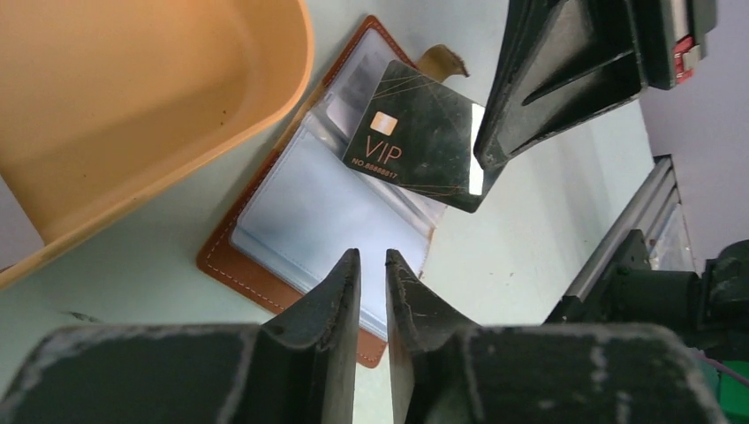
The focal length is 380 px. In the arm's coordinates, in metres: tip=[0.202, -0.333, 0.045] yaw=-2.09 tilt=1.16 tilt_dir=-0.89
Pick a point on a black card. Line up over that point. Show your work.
Black card: pixel (417, 132)
Going straight down, the gripper lands at: (321, 260)
Offset right in the picture ≈ 0.035 m
Offset up in the picture ≈ 0.062 m
Picture right, in the arm's axes = (cos(yaw), sin(yaw)) = (cos(-2.09), sin(-2.09)) = (-0.496, -0.868)
Picture up, in the arm's axes = (-sin(yaw), cos(yaw)) = (0.868, -0.496)
Move = offset right × picture right + offset up × picture up = 0.035 × (-0.496, -0.868) + 0.062 × (0.868, -0.496) = (0.036, -0.061) m
New position = tip + move = (0.202, -0.333) + (0.036, -0.061) = (0.238, -0.394) m
Distance to move = √(0.036² + (-0.061)²) = 0.071 m
Lined up to begin with (within 0.02 m)? 0.071 ≥ 0.02, so no
